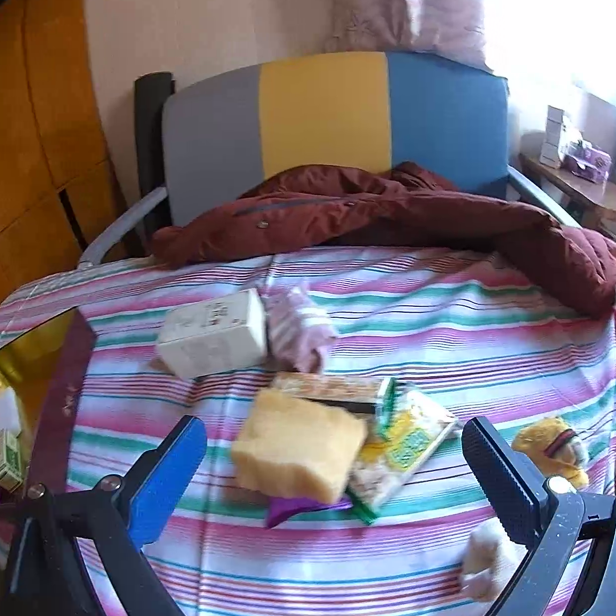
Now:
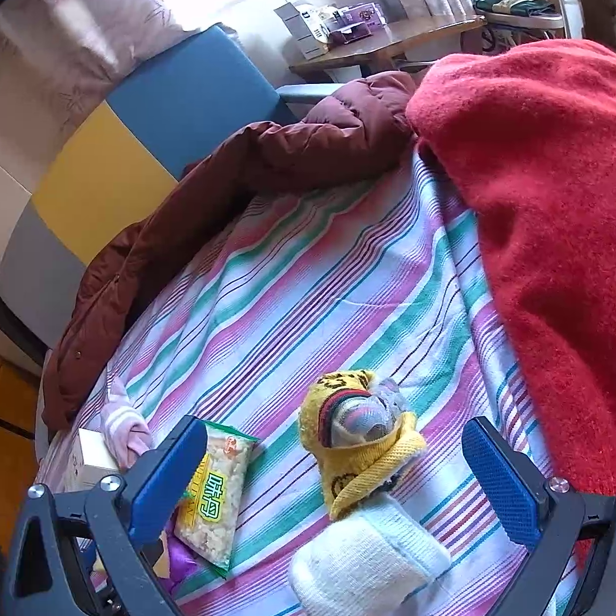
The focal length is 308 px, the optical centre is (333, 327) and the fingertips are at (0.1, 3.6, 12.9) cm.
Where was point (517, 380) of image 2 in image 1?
out of view
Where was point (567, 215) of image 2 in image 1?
out of view
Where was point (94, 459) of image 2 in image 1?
[253, 328]
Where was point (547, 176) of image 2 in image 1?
out of view
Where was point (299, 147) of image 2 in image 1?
[573, 262]
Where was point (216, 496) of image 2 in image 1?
[415, 449]
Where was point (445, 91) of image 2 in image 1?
out of view
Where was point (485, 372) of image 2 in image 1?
[607, 469]
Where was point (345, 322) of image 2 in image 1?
[541, 392]
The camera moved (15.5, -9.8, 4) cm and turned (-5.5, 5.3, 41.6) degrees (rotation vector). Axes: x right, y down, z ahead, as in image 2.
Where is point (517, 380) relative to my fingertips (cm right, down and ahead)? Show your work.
In image 1: out of view, so can't triangulate
Estimated depth ≈ 13.8 cm
Right of the camera ≈ 9.5 cm
Down from the camera ≈ 2.8 cm
From the fingertips = (right, down, depth) - fingertips = (9.5, 2.8, 13.8) - (0.1, 3.6, 12.9) = (9.4, -0.8, 0.9) cm
Would closing now pinch that exact spot? no
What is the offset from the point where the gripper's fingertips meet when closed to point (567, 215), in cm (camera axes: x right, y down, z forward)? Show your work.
In image 1: out of view, so can't triangulate
Estimated depth ≈ 11.6 cm
Right of the camera ≈ 12.0 cm
Down from the camera ≈ -5.7 cm
From the fingertips = (right, down, depth) - fingertips = (12.0, -5.7, 11.6) - (0.1, 3.6, 12.9) = (11.9, -9.3, -1.3) cm
Would closing now pinch that exact spot? no
